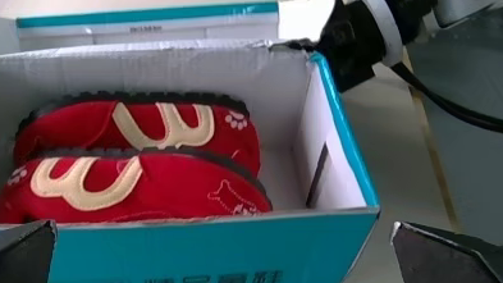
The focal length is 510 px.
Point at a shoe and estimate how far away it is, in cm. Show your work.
Pixel: (184, 183)
Endpoints: (4, 189), (259, 182)
Size in pixels = √((259 - 4)² + (189 - 182)²) = 255 px
Physical size ≈ 14.5 cm
Depth = focal length · physical size / size in pixels = 510 · 14.5 / 255 = 29.0 cm
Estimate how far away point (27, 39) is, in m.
0.368
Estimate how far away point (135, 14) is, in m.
0.362
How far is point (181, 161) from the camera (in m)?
0.273
